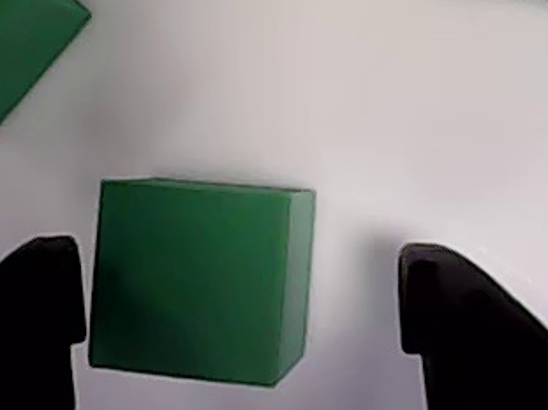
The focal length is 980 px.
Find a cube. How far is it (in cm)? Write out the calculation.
Position in the image: (201, 266)
Edge pixels: (194, 376), (209, 185)
Size in pixels = √((209 - 194)² + (376 - 185)²) = 192 px
Actual size ≈ 2.1 cm
Depth = focal length · actual size / size in pixels = 980 · 2.1 / 192 = 10.7 cm
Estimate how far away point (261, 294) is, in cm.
10.1
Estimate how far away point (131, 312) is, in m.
0.103
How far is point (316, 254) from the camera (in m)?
0.117
